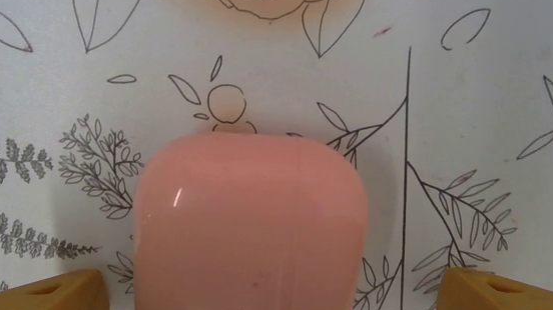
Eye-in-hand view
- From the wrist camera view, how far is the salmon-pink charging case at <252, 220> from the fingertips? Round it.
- Around 0.03 m, I'd say.
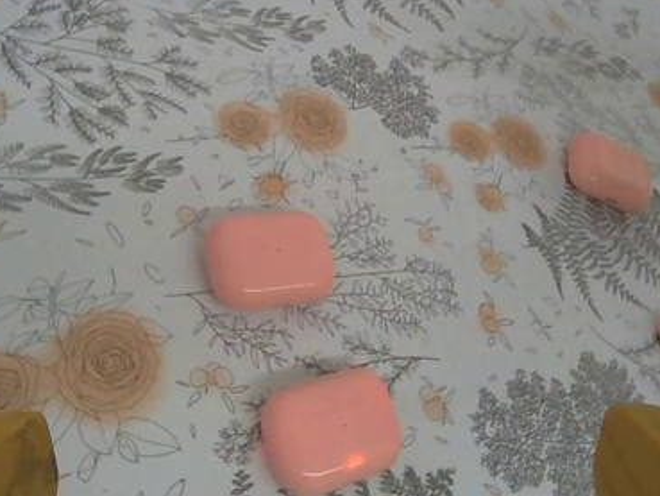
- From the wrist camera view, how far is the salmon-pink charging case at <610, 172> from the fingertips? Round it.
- Around 0.40 m, I'd say.
